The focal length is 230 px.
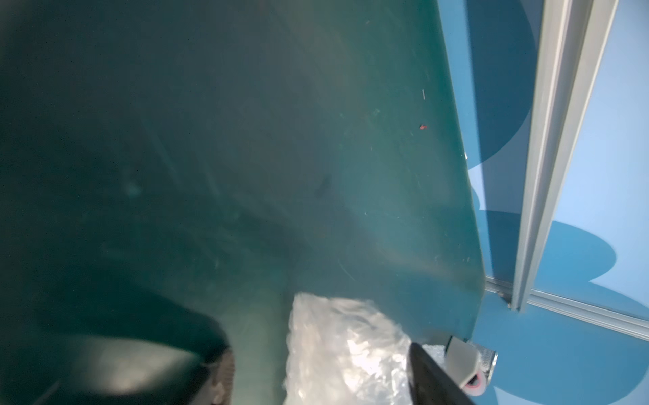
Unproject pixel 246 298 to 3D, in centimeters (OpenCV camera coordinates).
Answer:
(-3.3, 3.7, 9.8)

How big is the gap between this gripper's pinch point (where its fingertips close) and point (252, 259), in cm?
4.2

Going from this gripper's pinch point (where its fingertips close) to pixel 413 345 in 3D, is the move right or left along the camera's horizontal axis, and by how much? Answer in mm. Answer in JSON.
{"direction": "right", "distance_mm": 38}

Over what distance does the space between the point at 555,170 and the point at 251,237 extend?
12.14 inches

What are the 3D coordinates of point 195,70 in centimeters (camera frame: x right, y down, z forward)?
(-4.0, -4.1, 7.1)

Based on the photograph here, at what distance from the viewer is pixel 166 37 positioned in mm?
65

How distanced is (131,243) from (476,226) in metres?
0.509

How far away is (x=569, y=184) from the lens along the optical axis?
0.931 feet

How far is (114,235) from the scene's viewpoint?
6.4cm

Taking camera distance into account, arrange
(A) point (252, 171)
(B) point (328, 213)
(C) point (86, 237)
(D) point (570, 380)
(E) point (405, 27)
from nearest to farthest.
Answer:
(C) point (86, 237) < (A) point (252, 171) < (B) point (328, 213) < (E) point (405, 27) < (D) point (570, 380)

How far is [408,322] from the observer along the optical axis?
0.814ft

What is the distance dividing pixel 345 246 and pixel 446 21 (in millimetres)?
198

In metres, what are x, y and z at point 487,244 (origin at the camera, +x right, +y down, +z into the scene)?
(0.361, 0.076, 0.494)

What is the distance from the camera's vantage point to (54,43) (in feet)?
0.169

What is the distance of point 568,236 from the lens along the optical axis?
0.369m

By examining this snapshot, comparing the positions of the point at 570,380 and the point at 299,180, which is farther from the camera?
the point at 570,380

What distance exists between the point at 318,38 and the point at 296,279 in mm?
108

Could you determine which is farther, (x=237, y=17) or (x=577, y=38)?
(x=577, y=38)

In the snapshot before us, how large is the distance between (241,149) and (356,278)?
0.369 ft

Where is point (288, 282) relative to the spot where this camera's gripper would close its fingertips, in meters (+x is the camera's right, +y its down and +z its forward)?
(-0.017, -0.015, 0.019)

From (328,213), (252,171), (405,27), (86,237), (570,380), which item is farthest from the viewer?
(570,380)

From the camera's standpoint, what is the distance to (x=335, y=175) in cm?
12.5

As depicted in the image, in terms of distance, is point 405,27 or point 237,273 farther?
point 405,27

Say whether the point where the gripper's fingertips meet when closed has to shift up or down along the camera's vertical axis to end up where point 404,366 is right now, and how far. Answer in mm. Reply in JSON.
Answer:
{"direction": "down", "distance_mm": 33}

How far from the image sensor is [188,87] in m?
0.071

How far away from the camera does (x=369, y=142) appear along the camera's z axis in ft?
0.465

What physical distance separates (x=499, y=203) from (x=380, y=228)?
30.8cm
